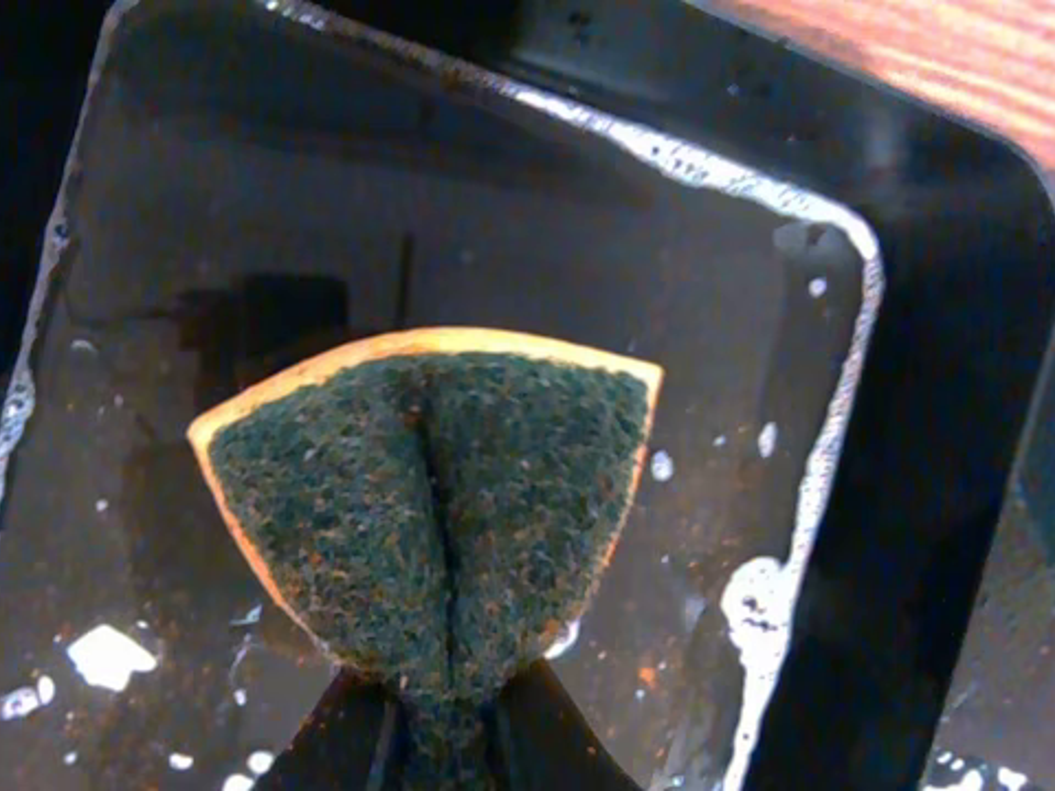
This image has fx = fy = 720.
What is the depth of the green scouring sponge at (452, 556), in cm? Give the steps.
Actual span ≈ 4.4 cm
Opposite edges: (216, 499), (592, 591)
Span in pixels = √((592 - 216)² + (591 - 499)²) = 387 px
Distance from the camera = focal length × actual span / span in pixels = 720 × 4.4 / 387 = 8.2 cm
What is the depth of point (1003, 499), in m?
0.136
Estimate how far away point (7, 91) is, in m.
0.104
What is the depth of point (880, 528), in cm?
15.7
